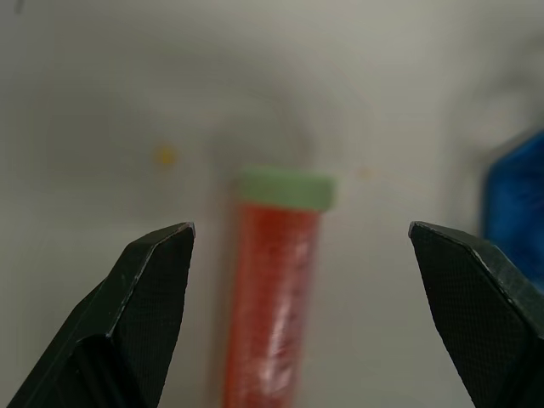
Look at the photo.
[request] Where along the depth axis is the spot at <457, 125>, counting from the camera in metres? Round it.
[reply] 0.15 metres.
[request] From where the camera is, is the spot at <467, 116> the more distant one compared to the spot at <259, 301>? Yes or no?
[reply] Yes.
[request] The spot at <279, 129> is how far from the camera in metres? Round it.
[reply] 0.13 metres.
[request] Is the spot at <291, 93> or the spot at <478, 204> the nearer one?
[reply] The spot at <291, 93>.
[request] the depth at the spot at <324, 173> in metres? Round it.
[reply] 0.14 metres.
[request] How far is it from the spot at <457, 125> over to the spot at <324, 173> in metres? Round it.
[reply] 0.07 metres.
